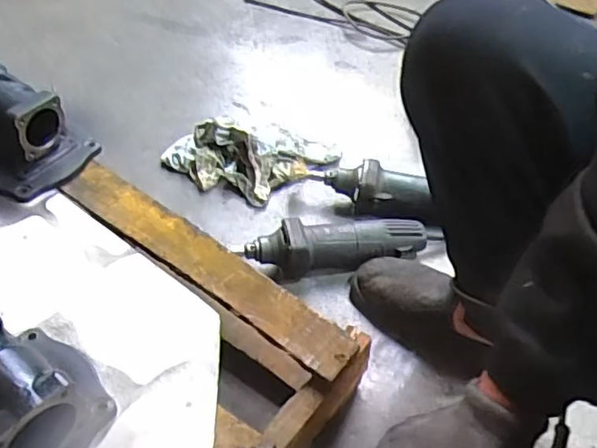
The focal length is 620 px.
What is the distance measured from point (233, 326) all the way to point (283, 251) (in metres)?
0.133

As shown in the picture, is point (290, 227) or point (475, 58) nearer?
point (475, 58)

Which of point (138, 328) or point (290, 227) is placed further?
point (290, 227)

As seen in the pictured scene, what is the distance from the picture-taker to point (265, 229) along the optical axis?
2.940ft

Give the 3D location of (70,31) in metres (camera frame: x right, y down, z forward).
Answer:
(-0.449, -0.379, 1.222)

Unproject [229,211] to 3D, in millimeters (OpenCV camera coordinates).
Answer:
(-103, -18, 925)

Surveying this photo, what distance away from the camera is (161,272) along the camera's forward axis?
70.3cm

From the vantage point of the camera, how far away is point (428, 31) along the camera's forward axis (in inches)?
17.64

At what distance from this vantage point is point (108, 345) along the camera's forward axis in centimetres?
63.3

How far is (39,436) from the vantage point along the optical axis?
53.2cm

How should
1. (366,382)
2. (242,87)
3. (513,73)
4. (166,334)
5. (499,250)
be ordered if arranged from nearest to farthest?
1. (513,73)
2. (499,250)
3. (166,334)
4. (366,382)
5. (242,87)

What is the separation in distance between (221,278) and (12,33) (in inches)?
32.71

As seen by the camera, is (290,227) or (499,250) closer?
(499,250)

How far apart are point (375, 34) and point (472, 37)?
0.900m

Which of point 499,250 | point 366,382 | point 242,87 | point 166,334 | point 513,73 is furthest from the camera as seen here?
point 242,87

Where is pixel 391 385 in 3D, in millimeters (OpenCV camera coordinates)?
(113, 194, 748)

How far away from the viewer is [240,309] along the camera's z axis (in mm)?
683

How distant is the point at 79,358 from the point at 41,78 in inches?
28.07

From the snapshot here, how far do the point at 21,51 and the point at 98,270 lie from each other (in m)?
0.673

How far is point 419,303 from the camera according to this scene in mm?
770

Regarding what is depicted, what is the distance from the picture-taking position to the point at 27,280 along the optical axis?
675 mm

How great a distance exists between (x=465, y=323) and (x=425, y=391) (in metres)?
0.101

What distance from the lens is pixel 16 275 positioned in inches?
26.61
